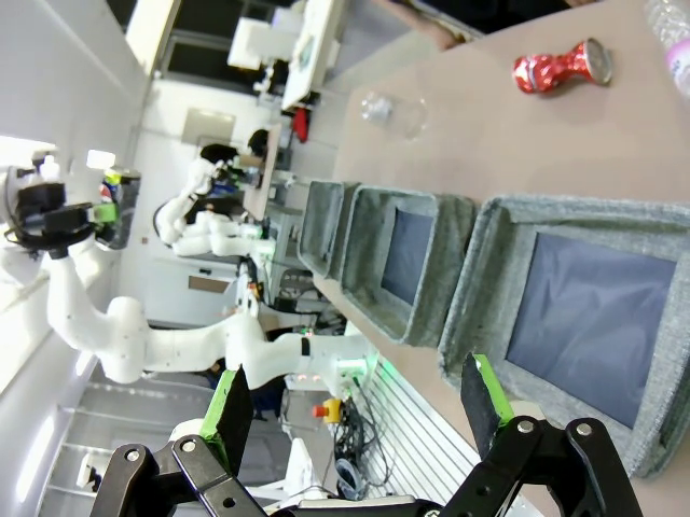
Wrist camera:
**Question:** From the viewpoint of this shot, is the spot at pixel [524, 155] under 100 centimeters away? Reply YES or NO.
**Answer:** YES

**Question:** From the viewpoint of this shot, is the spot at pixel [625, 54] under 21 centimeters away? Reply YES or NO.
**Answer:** NO

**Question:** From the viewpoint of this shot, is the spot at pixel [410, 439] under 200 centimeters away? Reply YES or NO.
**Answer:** YES

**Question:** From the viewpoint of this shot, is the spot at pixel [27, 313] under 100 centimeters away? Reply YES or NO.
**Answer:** NO

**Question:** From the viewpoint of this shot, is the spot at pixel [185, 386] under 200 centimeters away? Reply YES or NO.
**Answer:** NO

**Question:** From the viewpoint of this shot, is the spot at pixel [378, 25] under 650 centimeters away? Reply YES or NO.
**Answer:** YES

